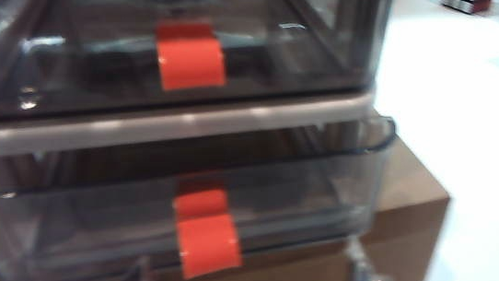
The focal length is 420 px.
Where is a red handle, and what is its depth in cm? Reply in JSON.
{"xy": [207, 245], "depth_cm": 13.0}
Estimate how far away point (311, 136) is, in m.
0.16
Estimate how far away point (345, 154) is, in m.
0.15
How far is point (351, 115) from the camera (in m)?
0.15
